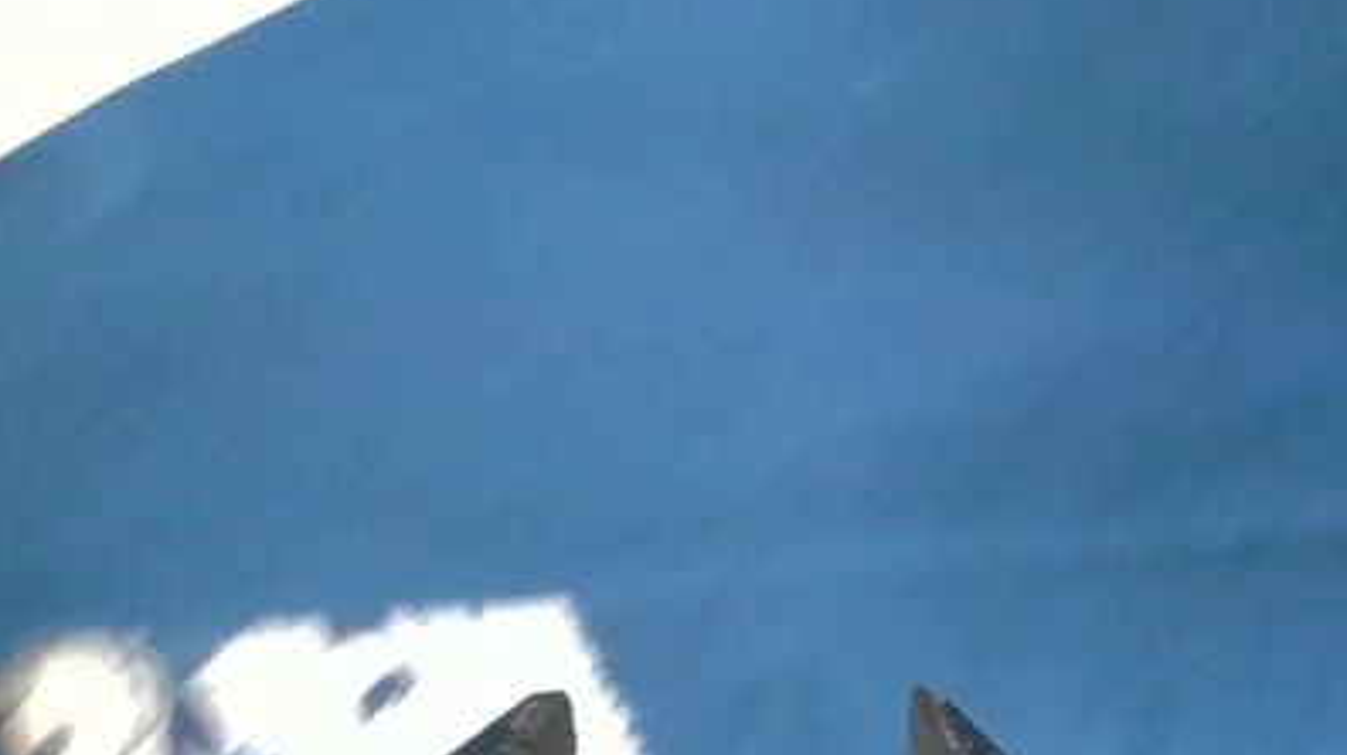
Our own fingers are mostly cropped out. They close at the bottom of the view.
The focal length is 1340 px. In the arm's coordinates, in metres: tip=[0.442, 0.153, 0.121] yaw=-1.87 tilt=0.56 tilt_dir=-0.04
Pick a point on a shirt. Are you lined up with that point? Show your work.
Shirt: pixel (1131, 334)
Spot straight below the gripper: (854, 468)
Error right in the image ≈ 0.048 m
Error up in the image ≈ 0.026 m
Image right, in the arm's axes = (cos(yaw), sin(yaw)) = (cos(-1.87), sin(-1.87)) = (-0.295, -0.956)
Image up, in the arm's axes = (-sin(yaw), cos(yaw)) = (0.956, -0.295)
Move = error right × image right + error up × image up = 0.048 × (-0.295, -0.956) + 0.026 × (0.956, -0.295) = (0.011, -0.054) m
New position = tip + move = (0.442, 0.153) + (0.011, -0.054) = (0.453, 0.099) m
Distance to move = √(0.011² + (-0.054)²) = 0.055 m
Lined up (within 0.02 m)? 0.055 ≥ 0.02, so no
